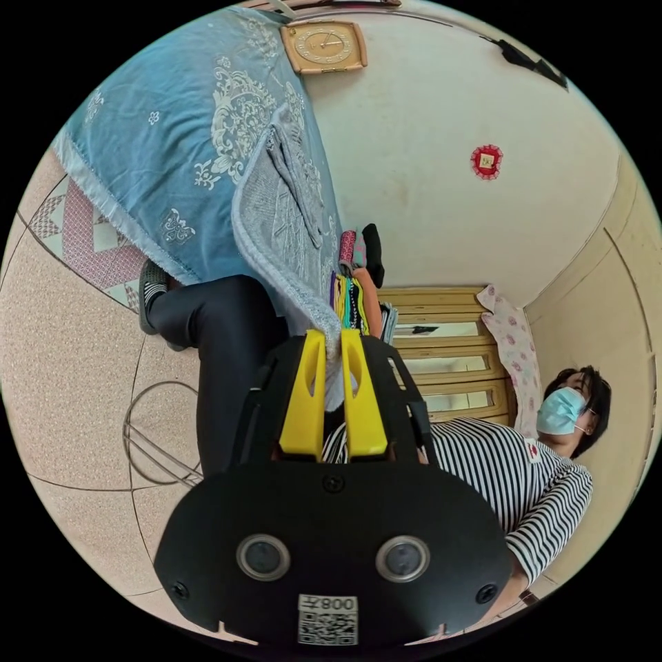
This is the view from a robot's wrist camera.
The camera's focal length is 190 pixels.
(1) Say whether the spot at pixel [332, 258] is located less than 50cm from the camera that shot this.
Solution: no
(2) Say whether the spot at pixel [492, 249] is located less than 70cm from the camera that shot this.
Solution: no
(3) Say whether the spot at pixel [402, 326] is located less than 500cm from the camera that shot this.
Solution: yes
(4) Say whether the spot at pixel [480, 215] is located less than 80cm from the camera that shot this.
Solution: no
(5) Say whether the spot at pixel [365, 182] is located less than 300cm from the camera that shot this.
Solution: yes
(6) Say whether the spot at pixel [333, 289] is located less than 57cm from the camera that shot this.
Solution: no
